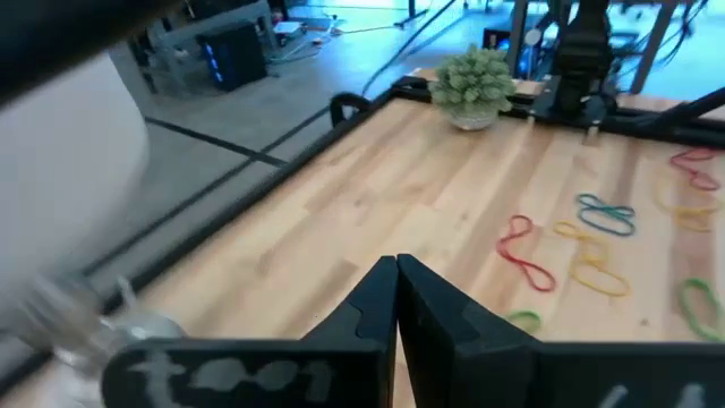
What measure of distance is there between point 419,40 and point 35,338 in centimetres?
429.0

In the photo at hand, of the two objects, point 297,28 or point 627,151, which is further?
point 297,28

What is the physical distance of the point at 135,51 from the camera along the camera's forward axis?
3440mm

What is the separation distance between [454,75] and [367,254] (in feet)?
1.158

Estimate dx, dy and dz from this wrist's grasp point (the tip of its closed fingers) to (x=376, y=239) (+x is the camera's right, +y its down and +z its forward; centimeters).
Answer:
(0.6, 2.4, 39.2)

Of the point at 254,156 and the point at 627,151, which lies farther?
the point at 254,156

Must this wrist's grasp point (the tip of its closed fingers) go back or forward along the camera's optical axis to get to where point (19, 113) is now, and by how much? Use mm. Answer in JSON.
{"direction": "forward", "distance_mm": 52}

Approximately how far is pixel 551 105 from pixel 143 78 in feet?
13.711

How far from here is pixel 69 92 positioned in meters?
0.188

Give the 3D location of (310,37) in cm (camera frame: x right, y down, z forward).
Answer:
(-65.0, -203.9, 438.5)

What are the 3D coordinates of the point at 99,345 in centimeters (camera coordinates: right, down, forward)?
(-23.5, 12.1, 32.1)

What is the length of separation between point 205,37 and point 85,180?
352.7 centimetres

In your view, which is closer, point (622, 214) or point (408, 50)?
point (622, 214)

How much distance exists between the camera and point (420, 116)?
771 mm

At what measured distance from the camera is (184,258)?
50.9 centimetres

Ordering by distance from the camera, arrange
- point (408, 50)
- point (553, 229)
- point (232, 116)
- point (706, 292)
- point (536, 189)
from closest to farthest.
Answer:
point (706, 292), point (553, 229), point (536, 189), point (232, 116), point (408, 50)

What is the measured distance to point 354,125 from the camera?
0.756 m

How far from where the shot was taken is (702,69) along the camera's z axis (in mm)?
2404

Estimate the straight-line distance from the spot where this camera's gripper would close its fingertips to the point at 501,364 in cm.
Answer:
6.6

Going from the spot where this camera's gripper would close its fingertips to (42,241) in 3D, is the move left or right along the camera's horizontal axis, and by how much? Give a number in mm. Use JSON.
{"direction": "left", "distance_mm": 170}

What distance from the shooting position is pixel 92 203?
20.5 cm

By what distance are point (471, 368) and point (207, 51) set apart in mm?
3741

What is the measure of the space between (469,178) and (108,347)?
508mm

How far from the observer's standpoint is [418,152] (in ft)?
2.182

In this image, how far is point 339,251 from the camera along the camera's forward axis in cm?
49.3

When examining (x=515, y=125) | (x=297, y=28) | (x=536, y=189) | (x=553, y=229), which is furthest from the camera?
(x=297, y=28)

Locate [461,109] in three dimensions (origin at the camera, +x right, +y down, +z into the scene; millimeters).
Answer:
(171, -175, 650)
